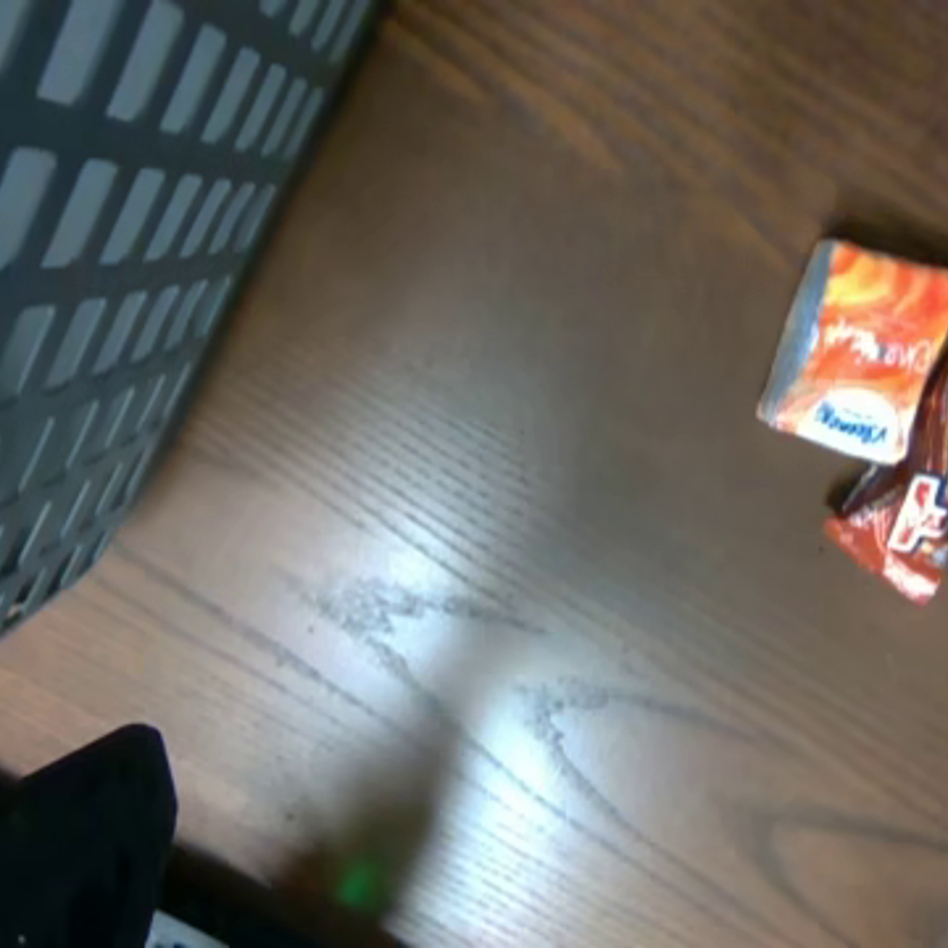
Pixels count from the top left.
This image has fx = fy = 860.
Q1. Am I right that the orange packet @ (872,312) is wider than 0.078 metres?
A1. no

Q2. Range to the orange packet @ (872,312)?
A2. 12.2 inches

